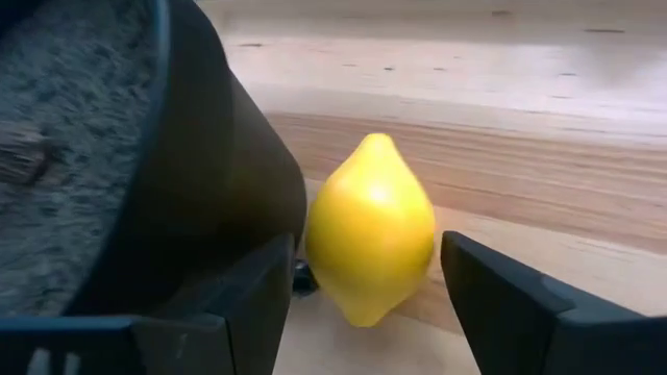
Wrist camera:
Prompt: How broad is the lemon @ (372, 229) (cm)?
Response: 4 centimeters

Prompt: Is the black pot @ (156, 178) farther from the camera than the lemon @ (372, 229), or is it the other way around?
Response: the lemon

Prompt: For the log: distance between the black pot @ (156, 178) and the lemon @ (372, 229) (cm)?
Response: 6 centimeters

